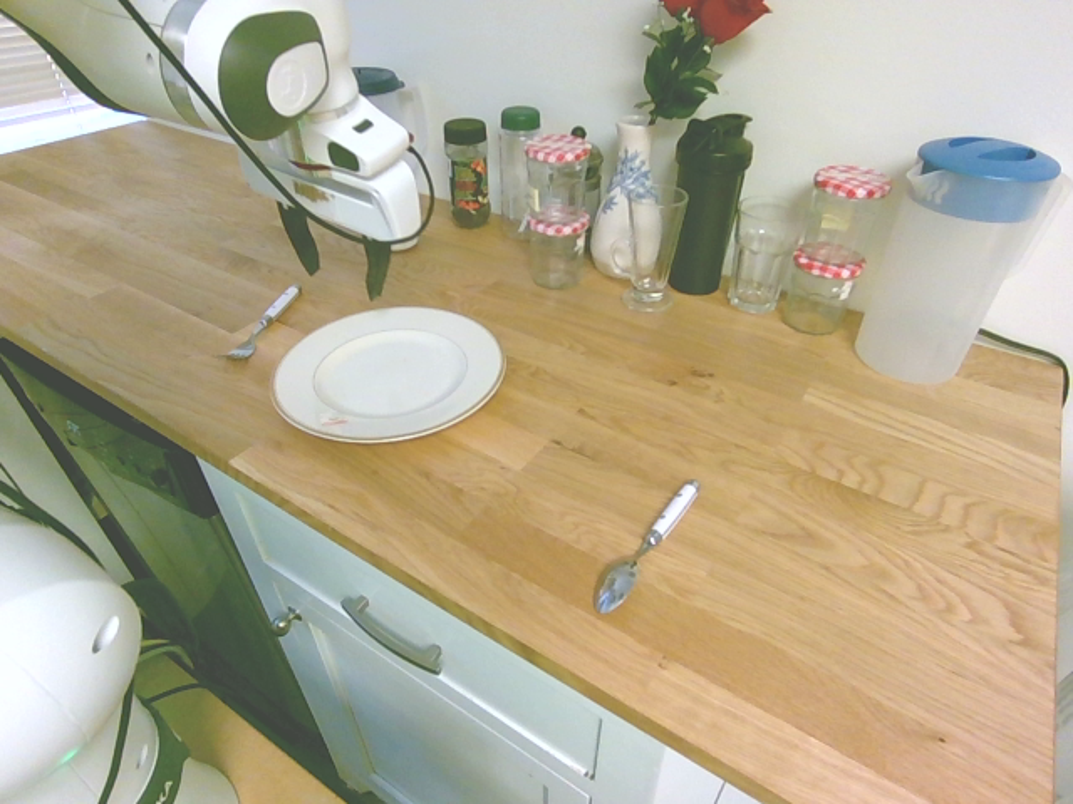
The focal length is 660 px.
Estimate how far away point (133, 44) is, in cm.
46.0
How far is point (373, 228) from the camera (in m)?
0.648
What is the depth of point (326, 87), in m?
0.523
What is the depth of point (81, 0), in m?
0.450
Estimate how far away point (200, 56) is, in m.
0.451
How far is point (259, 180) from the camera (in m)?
0.680
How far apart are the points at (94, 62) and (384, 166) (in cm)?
21.8
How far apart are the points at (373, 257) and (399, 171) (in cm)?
10.7
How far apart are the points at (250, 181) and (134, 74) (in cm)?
21.7
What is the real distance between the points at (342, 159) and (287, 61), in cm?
11.5
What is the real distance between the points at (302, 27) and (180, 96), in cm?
10.0
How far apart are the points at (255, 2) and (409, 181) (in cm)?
19.2
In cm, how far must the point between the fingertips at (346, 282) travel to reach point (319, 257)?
4.3
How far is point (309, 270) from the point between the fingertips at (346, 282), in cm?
4.4
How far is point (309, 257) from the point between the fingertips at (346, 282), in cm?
4.7
